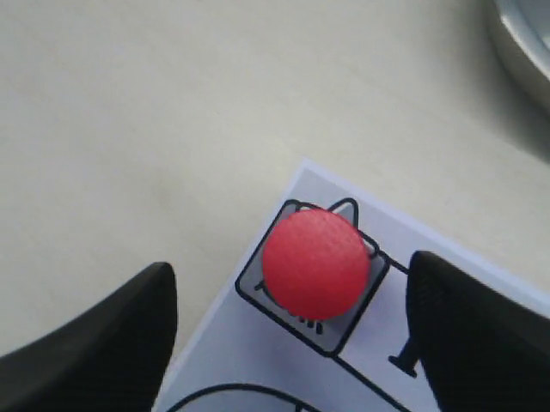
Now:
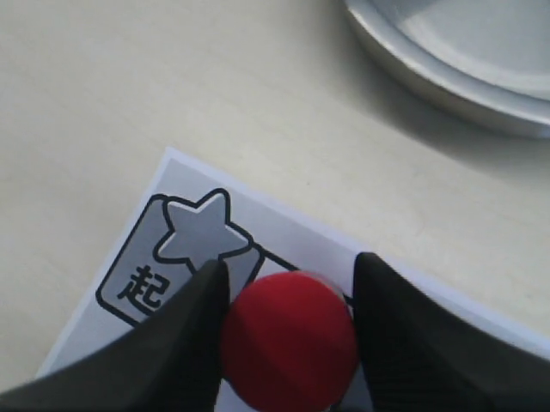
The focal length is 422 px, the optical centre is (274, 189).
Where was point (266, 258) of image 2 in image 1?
[391, 266]
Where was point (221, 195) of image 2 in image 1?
[350, 204]
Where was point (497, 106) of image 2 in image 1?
out of view
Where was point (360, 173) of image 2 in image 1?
[489, 193]
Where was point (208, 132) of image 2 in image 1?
[339, 146]
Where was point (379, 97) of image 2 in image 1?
[512, 120]
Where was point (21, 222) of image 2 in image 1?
[172, 216]
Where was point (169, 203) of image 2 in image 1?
[301, 208]
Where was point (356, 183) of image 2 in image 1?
[485, 202]
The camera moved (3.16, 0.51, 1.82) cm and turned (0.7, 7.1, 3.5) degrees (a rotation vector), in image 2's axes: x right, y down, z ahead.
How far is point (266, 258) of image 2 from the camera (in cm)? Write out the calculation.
In image 1: (391, 266)
Lens distortion: small
Without the rotation = (391, 266) rotated by (-0.7, -7.1, -3.5) degrees = (341, 264)
Shift in x = 341 - 266 = 75 px
Pixels from centre = 341 - 274 = 67 px
Depth = (focal length * move right - pixels from centre * move ahead) / shift = (422 * 3.16 - 67 * 1.82) / 75 = (1333.52 - 121.94) / 75 = 1211.58 / 75 = 16.2 cm
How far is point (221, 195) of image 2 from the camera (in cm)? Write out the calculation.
In image 1: (350, 204)
Lens distortion: small
Without the rotation = (350, 204) rotated by (-0.7, -7.1, -3.5) degrees = (298, 206)
Shift in x = 298 - 221 = 77 px
Pixels from centre = 298 - 274 = 24 px
Depth = (focal length * move right - pixels from centre * move ahead) / shift = (422 * 3.16 - 24 * 1.82) / 77 = (1333.52 - 43.68) / 77 = 1289.84 / 77 = 16.8 cm
